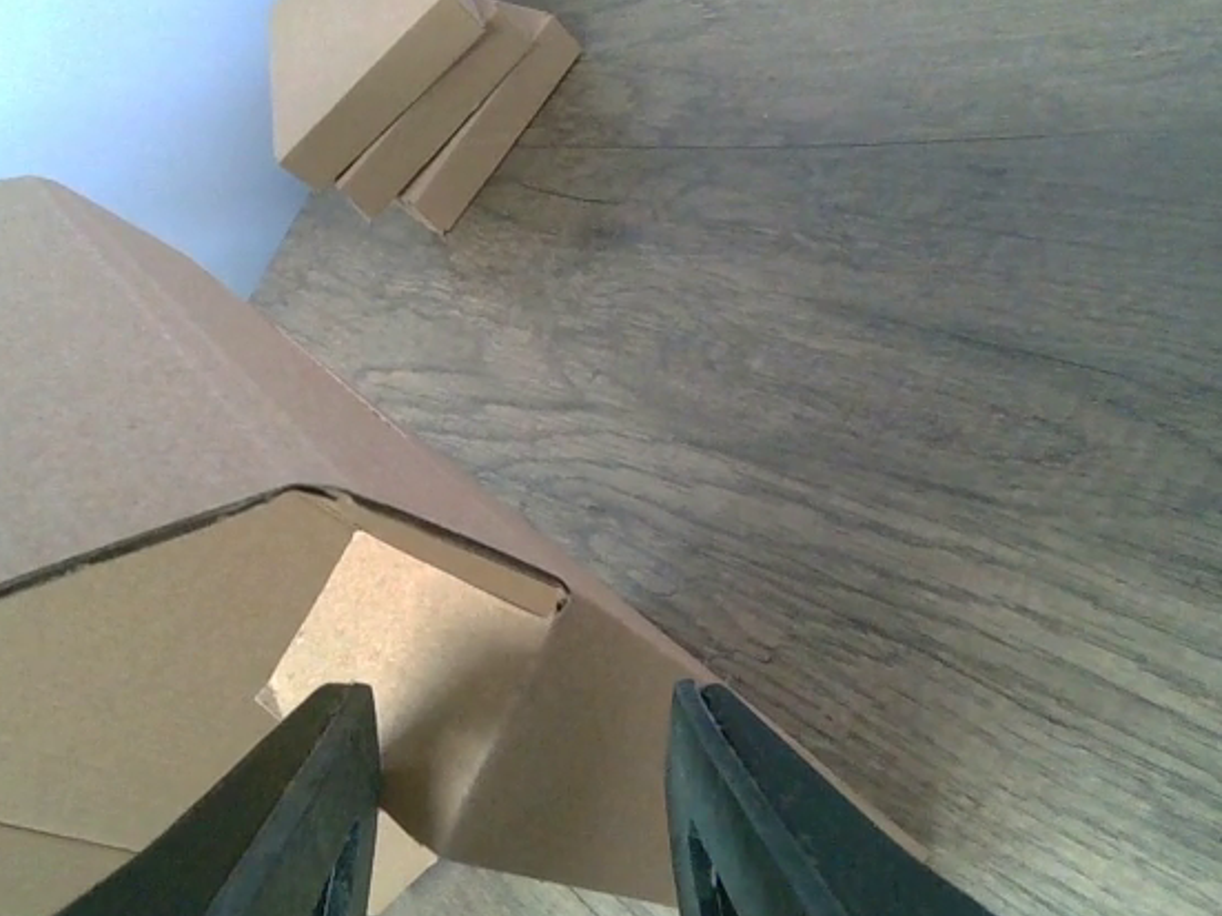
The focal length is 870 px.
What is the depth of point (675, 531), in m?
0.325
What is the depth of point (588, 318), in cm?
40.4
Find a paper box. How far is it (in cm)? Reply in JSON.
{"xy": [420, 131], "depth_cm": 48.1}
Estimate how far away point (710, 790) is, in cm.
7.9
